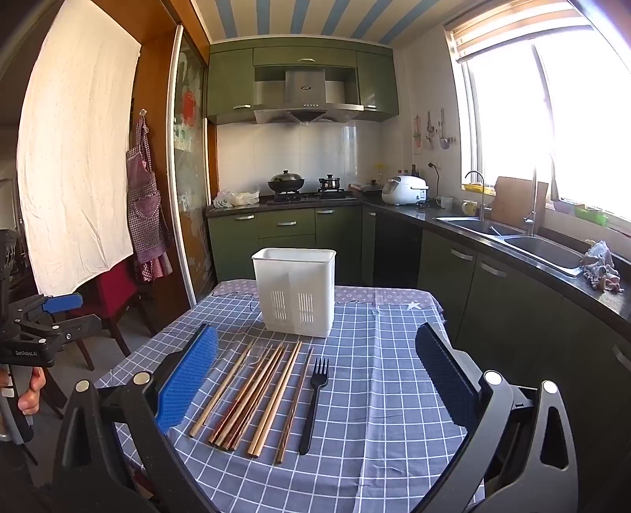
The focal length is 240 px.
### Is the point at (398, 437) or is the point at (374, 76) the farther one from the camera?
(a) the point at (374, 76) (b) the point at (398, 437)
a

### The point at (180, 191) is how far from the camera?
(a) 0.73 m (b) 2.42 m (c) 4.40 m (d) 1.33 m
d

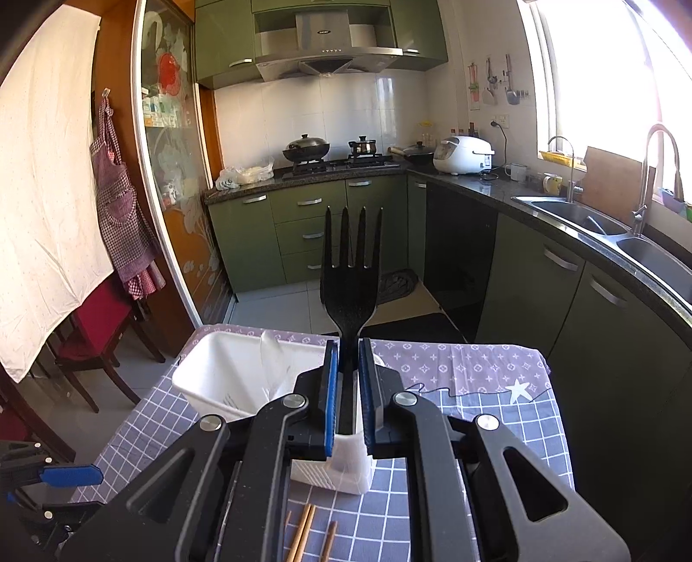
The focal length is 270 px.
### Is the point at (133, 359) or is the point at (148, 290) the farther one from the camera?
(a) the point at (133, 359) (b) the point at (148, 290)
a

### The point at (287, 199) is how far from the camera?
(a) 3.62 m (b) 2.36 m (c) 1.01 m (d) 1.54 m
d

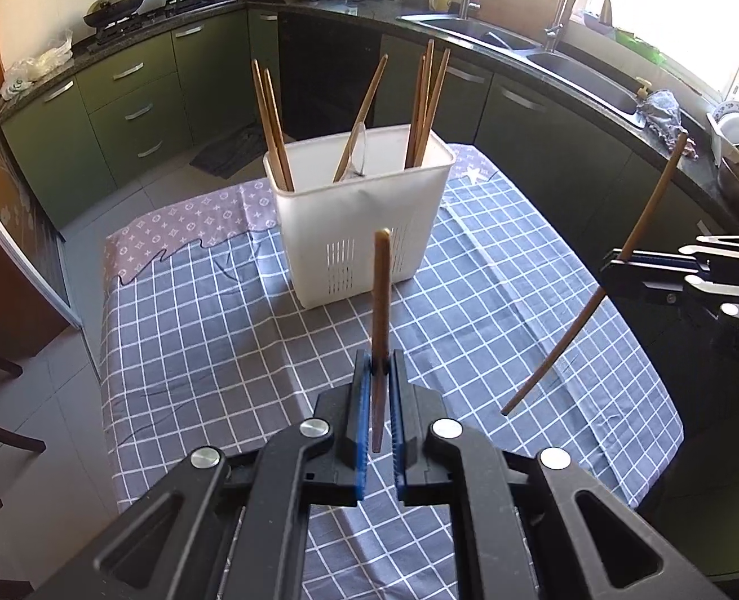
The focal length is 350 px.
### Is the point at (488, 257) or is the point at (575, 440) the farther one from the camera?
(a) the point at (488, 257) (b) the point at (575, 440)
a

### The point at (117, 263) is how far from the camera?
(a) 0.37 m (b) 0.97 m (c) 0.60 m (d) 0.23 m
a

